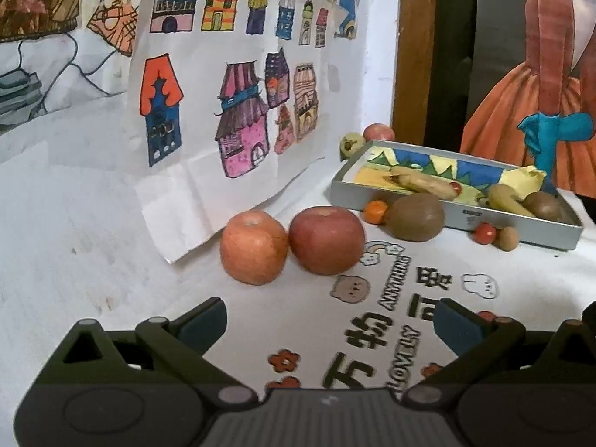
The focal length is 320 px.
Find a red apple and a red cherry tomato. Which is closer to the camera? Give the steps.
Red apple: pixel (326, 235), depth ≈ 27.5 cm
Red cherry tomato: pixel (485, 233), depth ≈ 35.3 cm
Depths: 27.5 < 35.3
Answer: red apple
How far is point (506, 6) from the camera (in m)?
0.618
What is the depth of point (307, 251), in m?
0.278
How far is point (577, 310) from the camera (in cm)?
25.1
